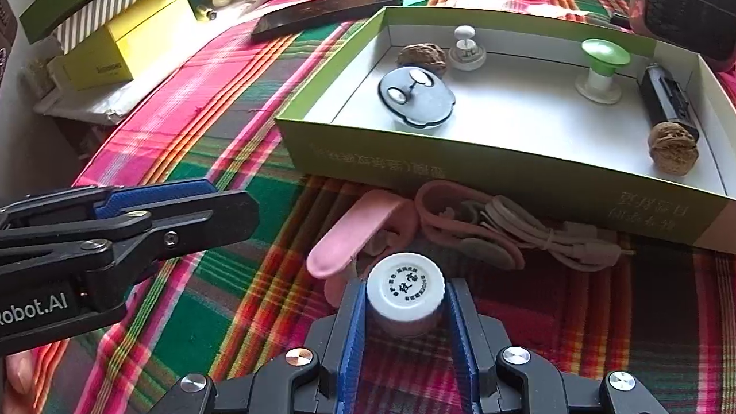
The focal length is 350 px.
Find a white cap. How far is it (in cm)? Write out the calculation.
Location: (405, 289)
Edge pixels: (400, 252), (412, 332)
Span in the image = sqrt((412 - 400)**2 + (332 - 252)**2) = 81 px
Real span ~ 2.8 cm
Depth = focal length * real span / span in the image = 350 * 2.8 / 81 = 12.1 cm
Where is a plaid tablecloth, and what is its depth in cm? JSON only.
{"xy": [693, 332], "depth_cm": 10.1}
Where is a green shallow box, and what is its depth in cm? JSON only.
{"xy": [520, 166], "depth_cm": 12.5}
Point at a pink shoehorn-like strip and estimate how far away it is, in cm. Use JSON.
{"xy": [348, 240], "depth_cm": 12.7}
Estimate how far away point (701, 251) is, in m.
0.122
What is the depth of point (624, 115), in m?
0.182
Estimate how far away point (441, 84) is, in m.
0.196
